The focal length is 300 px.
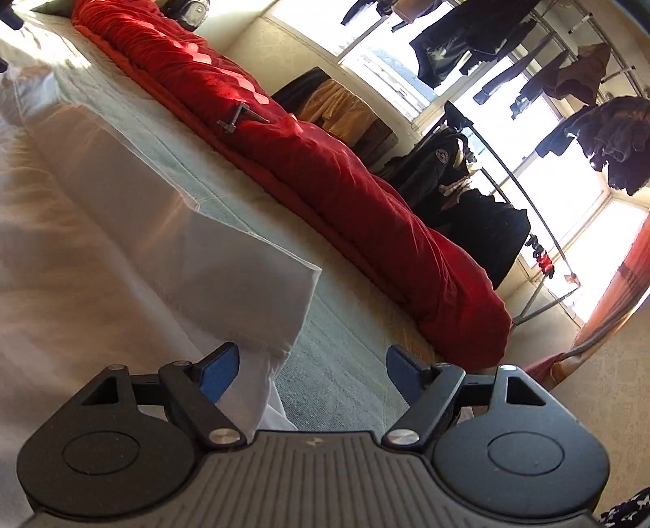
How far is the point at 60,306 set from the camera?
0.406 ft

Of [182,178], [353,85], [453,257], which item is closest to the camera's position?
[182,178]

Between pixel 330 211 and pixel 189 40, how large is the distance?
82.3 cm

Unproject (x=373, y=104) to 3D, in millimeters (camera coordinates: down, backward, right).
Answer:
(-1282, -1924, 439)

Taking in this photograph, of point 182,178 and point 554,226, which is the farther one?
point 554,226

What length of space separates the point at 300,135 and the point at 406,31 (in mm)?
1912

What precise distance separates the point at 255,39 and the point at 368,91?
104.6cm

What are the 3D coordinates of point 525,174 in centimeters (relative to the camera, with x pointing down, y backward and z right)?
(-83.5, -186.7, 167.8)

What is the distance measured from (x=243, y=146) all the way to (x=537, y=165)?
2408mm

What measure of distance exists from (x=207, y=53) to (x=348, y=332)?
2.833 feet

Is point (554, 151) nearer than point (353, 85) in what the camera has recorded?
Yes

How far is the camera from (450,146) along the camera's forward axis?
1189 mm

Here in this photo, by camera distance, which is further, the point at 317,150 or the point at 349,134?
the point at 349,134

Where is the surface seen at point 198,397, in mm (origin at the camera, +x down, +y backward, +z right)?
(30, -70, -30)

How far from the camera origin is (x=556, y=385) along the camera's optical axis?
117.0 centimetres

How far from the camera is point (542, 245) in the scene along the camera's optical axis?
6.020 ft

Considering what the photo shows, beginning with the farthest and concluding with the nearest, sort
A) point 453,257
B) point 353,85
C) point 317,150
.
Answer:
1. point 353,85
2. point 453,257
3. point 317,150

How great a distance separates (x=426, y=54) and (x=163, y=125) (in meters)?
1.613

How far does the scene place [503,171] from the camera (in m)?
1.881

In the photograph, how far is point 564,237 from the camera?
194.6cm

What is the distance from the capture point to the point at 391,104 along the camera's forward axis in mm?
1916

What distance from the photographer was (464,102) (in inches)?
69.09

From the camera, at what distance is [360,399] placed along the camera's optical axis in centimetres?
29.1
